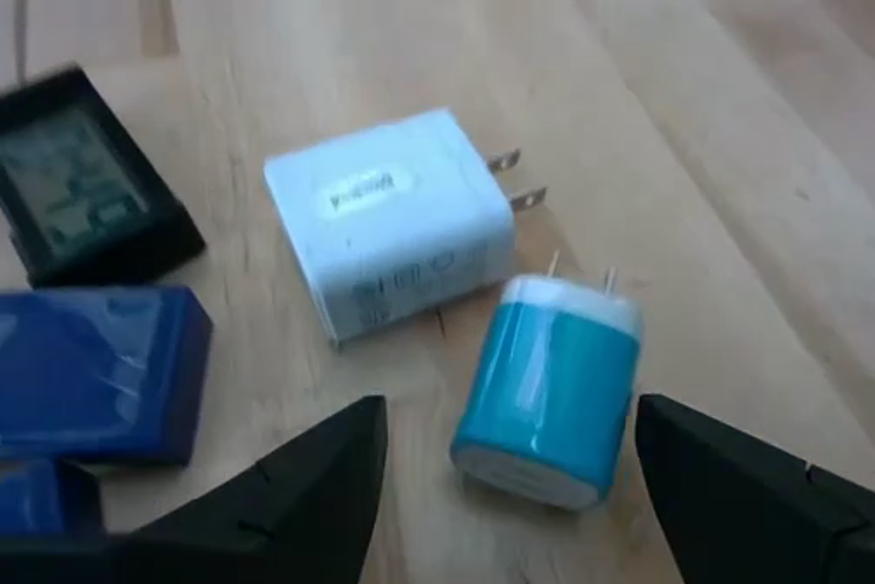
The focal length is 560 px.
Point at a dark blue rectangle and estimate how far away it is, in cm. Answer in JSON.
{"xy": [45, 376], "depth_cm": 10.1}
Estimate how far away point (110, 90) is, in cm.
16.1
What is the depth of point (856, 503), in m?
0.064
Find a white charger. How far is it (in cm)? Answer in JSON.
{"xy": [390, 220], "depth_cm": 10.7}
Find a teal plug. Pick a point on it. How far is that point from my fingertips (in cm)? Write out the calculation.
Where the fingertips would meet: pixel (516, 415), depth ≈ 11.0 cm
Teal plug: pixel (550, 390), depth ≈ 9.2 cm
Ahead = object depth - fingertip depth = 9.2 - 11.0 = -1.8 cm
Right of the fingertips ≈ 0.4 cm
Down from the fingertips ≈ -0.7 cm
Distance = √(ahead² + right² + down²) = √((-1.8)² + 0.4² + (-0.7)²) = 2.0 cm
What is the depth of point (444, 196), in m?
0.112
